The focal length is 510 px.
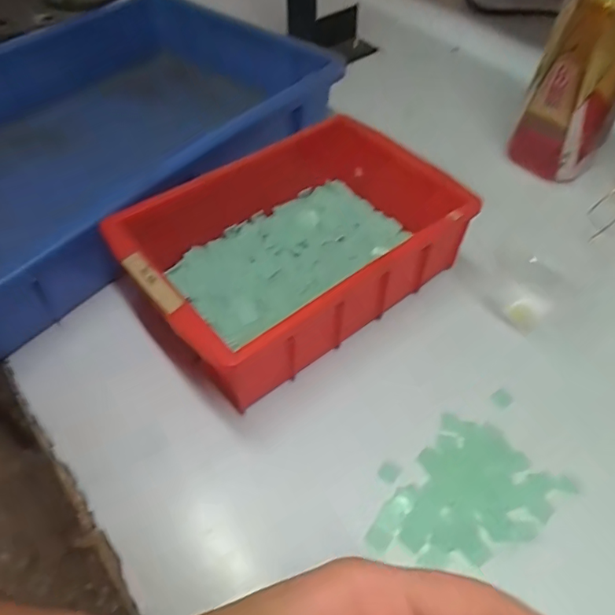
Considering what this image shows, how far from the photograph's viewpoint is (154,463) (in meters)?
0.276

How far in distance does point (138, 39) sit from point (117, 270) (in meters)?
0.270

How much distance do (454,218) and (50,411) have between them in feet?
0.838

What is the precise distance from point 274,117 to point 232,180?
77 mm

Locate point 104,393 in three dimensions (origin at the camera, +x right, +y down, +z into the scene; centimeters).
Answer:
(-11.6, 4.9, 29.5)

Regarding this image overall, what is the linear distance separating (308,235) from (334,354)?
0.308ft

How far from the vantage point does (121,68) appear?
479mm

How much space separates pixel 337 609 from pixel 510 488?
0.496ft

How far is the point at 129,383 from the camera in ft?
0.984

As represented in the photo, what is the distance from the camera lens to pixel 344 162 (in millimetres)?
376

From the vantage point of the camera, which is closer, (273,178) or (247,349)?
(247,349)

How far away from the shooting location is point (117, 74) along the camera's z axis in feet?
1.576

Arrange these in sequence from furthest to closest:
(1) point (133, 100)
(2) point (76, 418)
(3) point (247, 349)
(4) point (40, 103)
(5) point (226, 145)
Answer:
(1) point (133, 100) > (4) point (40, 103) > (5) point (226, 145) > (2) point (76, 418) > (3) point (247, 349)

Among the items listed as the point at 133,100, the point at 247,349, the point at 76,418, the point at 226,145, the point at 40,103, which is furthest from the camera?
the point at 133,100

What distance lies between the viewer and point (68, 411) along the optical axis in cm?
28.7

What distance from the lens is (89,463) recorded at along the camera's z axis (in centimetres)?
27.4

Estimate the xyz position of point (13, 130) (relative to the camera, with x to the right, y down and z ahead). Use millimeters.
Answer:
(-251, -151, 438)

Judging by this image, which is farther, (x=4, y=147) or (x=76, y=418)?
(x=4, y=147)

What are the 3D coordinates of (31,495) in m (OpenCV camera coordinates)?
(-0.506, 0.345, 0.941)

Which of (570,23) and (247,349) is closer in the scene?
(247,349)

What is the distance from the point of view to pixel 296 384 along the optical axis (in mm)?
301

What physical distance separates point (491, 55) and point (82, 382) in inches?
21.92

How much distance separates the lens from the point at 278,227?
0.364m
